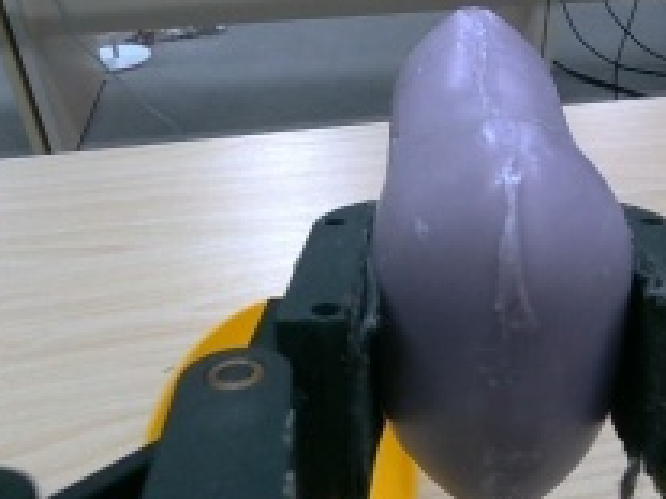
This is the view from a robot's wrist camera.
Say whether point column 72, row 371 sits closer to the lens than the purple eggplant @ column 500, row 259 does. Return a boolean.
False

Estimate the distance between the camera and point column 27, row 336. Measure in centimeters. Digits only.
32.6

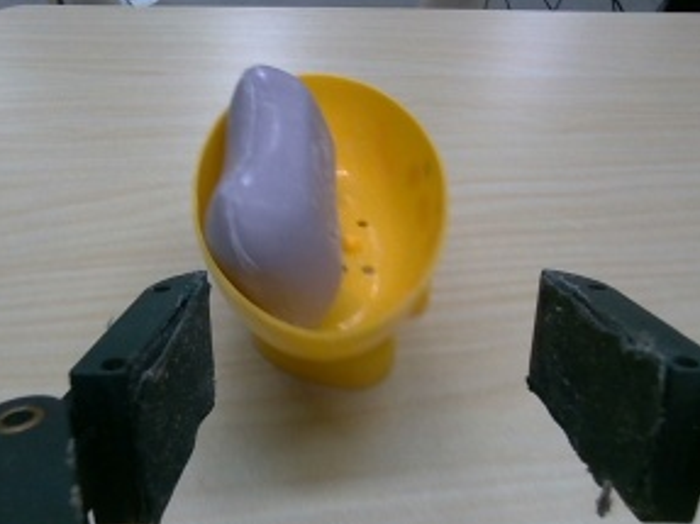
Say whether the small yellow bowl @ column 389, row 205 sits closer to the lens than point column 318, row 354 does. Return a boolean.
False

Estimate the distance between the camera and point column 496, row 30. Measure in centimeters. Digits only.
40.5

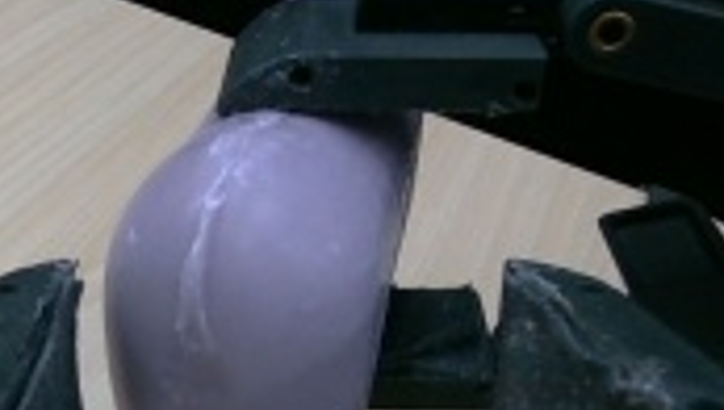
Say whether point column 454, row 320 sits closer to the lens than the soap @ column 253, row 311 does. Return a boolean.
False

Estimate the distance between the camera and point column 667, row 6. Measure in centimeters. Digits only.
11.6

